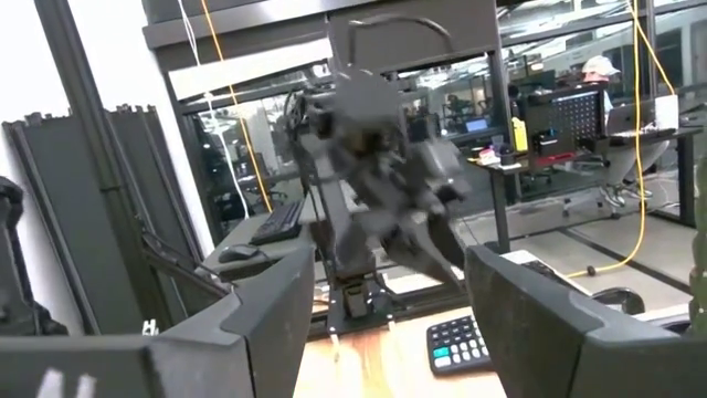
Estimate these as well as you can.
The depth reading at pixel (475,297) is 0.3 feet.
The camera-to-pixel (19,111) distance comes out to 8.6 feet.
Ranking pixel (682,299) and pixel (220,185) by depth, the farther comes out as pixel (220,185).
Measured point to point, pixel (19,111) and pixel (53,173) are 1.8 feet apart.
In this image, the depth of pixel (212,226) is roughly 12.0 feet.
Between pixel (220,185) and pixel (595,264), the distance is 11.1 feet.
